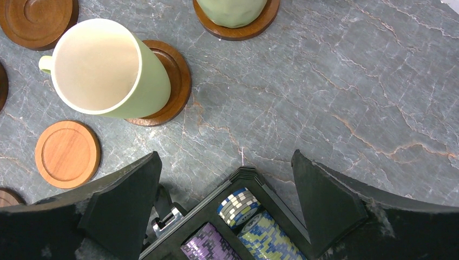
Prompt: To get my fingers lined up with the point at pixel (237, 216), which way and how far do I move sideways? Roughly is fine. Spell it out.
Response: right by one centimetre

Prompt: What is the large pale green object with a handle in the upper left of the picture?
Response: It is a mug.

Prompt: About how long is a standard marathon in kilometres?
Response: A standard marathon is about 42.2 kilometres long.

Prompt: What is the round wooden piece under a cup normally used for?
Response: It is a coaster, used to protect a surface from heat, moisture and marks.

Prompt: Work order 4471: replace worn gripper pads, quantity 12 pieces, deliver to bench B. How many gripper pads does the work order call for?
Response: The work order calls for 12 pieces.

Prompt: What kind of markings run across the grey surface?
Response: Crack-like, marble-style veins

